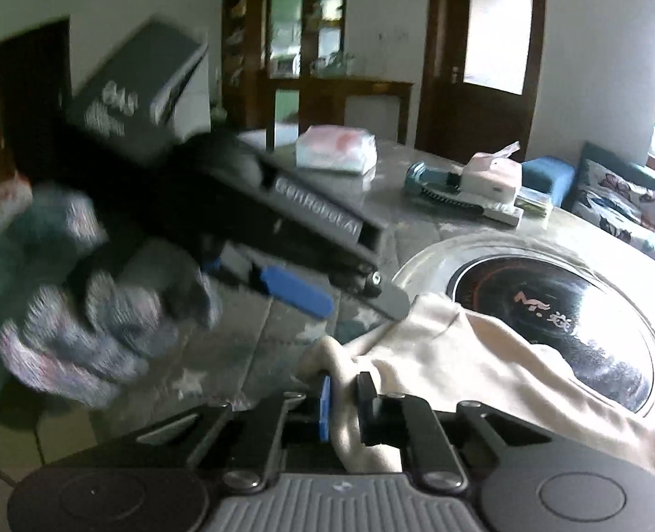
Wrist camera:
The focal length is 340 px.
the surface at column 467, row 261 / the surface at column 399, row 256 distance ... 7.7cm
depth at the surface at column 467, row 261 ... 34.9cm
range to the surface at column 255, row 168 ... 11.3cm
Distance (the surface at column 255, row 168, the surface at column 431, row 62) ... 262.2cm
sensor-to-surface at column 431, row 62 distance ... 213.3cm
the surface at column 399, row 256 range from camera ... 34.7cm
